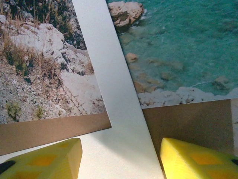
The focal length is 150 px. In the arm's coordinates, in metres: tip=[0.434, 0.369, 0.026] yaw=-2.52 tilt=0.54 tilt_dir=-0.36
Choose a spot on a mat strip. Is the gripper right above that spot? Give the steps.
Mat strip: pixel (112, 93)
Where the gripper would land: (125, 140)
Offset right in the picture ≈ -0.008 m
Offset up in the picture ≈ 0.033 m
Picture right, in the arm's axes = (cos(yaw), sin(yaw)) = (cos(-2.52), sin(-2.52)) = (-0.813, -0.582)
Picture up, in the arm's axes = (-sin(yaw), cos(yaw)) = (0.582, -0.813)
Move = offset right × picture right + offset up × picture up = -0.008 × (-0.813, -0.582) + 0.033 × (0.582, -0.813) = (0.026, -0.022) m
Target = tip + move = (0.434, 0.369) + (0.026, -0.022) = (0.460, 0.347) m
Length of the move = √(0.026² + (-0.022)²) = 0.034 m
Lined up (within 0.02 m)? 0.034 ≥ 0.02, so no
